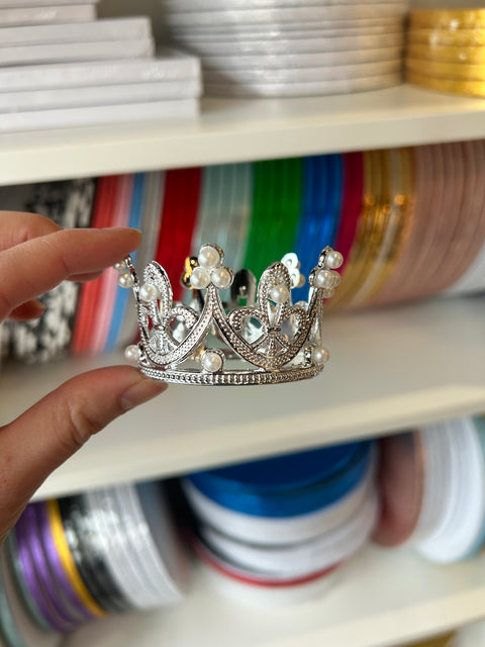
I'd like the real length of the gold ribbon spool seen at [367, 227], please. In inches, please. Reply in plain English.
The longest measurement of the gold ribbon spool seen at [367, 227] is around 3.4 inches.

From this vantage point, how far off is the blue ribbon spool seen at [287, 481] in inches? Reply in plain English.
The blue ribbon spool seen at [287, 481] lies at roughly 23.2 inches from the camera.

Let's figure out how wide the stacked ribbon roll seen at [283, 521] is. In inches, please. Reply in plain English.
Side to side, the width of the stacked ribbon roll seen at [283, 521] is about 4.5 inches.

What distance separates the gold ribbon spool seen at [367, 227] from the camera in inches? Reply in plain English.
The gold ribbon spool seen at [367, 227] has a depth from the camera of 21.2 inches.

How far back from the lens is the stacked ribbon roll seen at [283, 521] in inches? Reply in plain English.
In camera coordinates, the stacked ribbon roll seen at [283, 521] has a depth of 22.9 inches.

